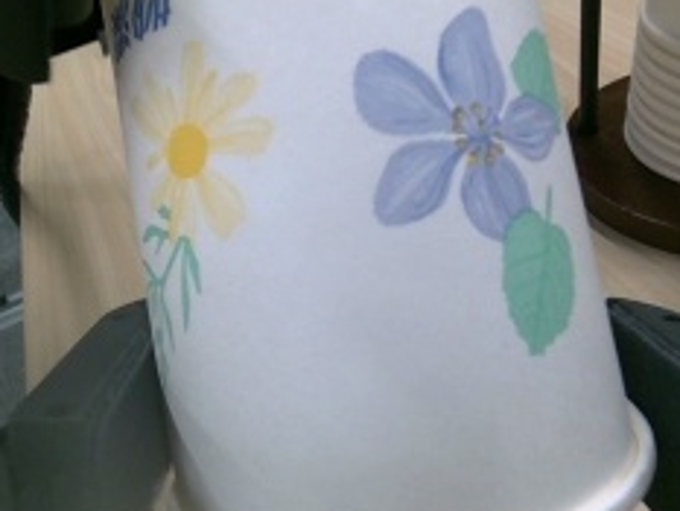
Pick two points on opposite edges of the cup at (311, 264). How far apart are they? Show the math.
Physical size ≈ 4.4 cm
Endpoints: (148, 286), (587, 227)
Apparent size = sqrt((587 - 148)^2 + (286 - 227)^2) = 443 px
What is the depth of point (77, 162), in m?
0.329
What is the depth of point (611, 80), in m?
0.279
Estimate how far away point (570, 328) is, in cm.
5.7
